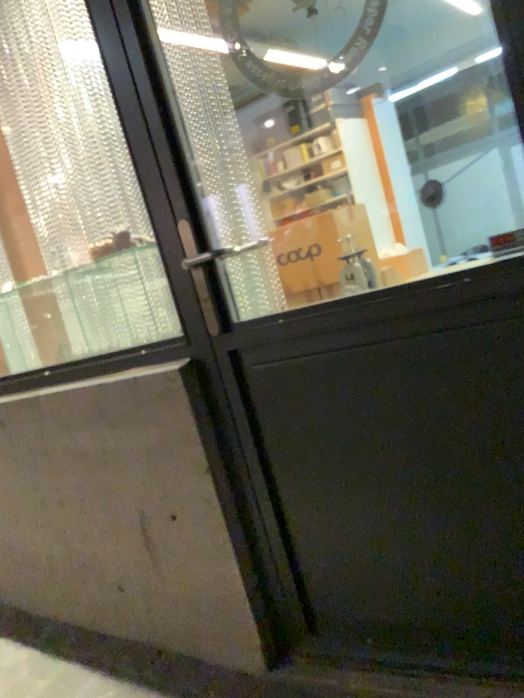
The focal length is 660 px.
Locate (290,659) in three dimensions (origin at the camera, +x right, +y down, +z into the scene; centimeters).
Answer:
(7, 80, 170)

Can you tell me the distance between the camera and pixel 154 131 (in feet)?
5.06

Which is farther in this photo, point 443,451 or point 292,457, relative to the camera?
point 292,457

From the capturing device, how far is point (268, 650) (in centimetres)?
173

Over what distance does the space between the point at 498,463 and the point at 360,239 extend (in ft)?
8.74

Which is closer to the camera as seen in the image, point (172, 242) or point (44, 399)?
point (172, 242)

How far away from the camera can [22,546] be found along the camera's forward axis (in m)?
2.16

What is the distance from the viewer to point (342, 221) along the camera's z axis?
3725 millimetres

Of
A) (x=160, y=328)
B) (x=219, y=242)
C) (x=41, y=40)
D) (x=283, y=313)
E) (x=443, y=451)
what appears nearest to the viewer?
(x=443, y=451)

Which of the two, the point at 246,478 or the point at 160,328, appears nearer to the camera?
the point at 246,478

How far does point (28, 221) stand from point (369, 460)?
1731 mm

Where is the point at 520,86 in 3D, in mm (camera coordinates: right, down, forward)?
(440, -448, 1106)

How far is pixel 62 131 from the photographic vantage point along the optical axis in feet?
7.98

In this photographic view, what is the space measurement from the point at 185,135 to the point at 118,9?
0.32 meters

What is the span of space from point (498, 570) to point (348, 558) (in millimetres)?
350

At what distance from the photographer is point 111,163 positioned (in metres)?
2.43

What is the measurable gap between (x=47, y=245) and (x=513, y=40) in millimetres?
1997

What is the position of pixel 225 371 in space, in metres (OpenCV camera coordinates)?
(-0.09, 0.05, 1.61)

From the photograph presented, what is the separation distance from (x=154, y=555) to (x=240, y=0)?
1.42 metres

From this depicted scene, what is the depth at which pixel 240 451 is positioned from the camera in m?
1.64

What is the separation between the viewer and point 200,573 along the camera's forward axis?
1760 millimetres

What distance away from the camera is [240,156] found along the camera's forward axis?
2.12m

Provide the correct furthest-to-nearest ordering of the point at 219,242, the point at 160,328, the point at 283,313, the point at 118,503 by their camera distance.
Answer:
the point at 160,328, the point at 118,503, the point at 219,242, the point at 283,313
